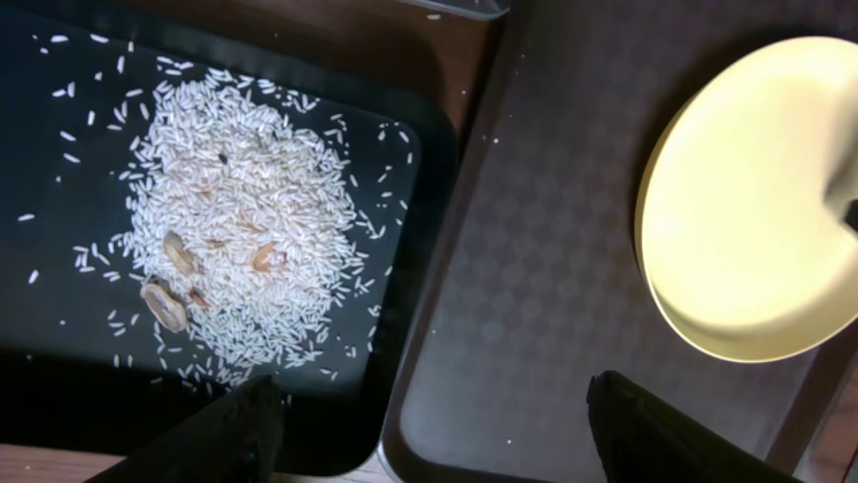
You're trying to reach the black tray at column 85, row 407. Move left or right?

Left

You're trying to reach the yellow plate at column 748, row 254. Move left or right?

Right

Is the gripper going to be short of the black tray at column 85, row 407 even after moving 200 millimeters in the direction it points?

No

How far should the end effector advance along its axis to be level with the yellow plate, in mm? No need to be exact.

170 millimeters

